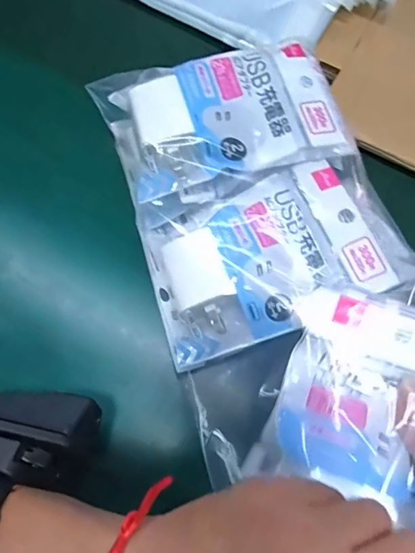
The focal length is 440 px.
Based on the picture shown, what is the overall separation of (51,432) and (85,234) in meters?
0.635

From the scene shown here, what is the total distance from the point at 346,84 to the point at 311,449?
330 millimetres

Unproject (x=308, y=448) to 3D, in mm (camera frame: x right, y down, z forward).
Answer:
(50, 84, 215)

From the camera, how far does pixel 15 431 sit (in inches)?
7.82

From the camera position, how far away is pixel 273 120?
271 millimetres

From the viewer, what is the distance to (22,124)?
0.621 m

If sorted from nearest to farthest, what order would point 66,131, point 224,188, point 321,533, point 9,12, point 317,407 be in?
point 321,533, point 317,407, point 224,188, point 9,12, point 66,131

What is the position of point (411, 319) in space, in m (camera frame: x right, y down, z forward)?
(0.104, 0.022, 0.223)

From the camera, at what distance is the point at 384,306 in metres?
0.223

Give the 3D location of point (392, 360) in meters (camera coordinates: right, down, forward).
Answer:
(0.094, 0.043, 0.223)

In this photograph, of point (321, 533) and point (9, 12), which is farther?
point (9, 12)

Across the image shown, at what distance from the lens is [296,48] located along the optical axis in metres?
0.295

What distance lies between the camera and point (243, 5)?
350 millimetres

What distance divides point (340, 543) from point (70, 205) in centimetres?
69.4

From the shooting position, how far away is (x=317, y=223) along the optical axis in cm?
26.9

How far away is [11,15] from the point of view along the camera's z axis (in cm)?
51.2

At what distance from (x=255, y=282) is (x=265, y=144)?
85 millimetres

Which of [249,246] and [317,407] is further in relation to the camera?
[249,246]

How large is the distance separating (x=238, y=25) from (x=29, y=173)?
0.443 meters

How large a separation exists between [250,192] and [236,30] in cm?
15.8

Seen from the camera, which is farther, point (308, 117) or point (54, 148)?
point (54, 148)

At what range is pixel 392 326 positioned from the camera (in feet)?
0.728

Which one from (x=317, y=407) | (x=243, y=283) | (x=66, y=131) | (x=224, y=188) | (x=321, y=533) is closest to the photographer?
(x=321, y=533)
